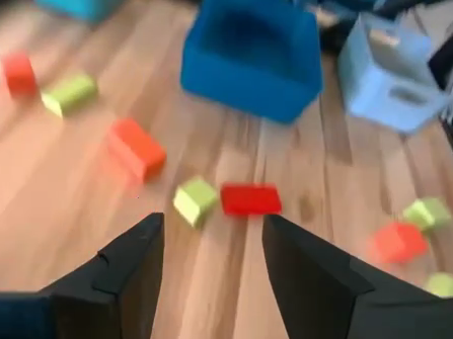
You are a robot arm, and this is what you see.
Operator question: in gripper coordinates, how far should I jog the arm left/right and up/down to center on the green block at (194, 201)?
Go 0.7 cm left and 7.1 cm down.
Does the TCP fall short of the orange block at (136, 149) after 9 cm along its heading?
yes
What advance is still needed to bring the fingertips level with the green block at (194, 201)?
I'd say 17.5 cm.
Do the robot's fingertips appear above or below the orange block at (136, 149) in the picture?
The robot's fingertips appear below the orange block at (136, 149) in the picture.
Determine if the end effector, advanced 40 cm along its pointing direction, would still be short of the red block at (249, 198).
no
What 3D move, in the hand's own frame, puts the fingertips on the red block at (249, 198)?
Shift 5.1 cm right, 8.5 cm down and 21.3 cm forward.
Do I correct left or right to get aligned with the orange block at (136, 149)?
For the orange block at (136, 149), it's left.
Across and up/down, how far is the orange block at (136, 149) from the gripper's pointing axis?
Move 6.3 cm left and 3.3 cm down.
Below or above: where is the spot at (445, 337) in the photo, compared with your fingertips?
In the photo, the spot at (445, 337) is below the fingertips.
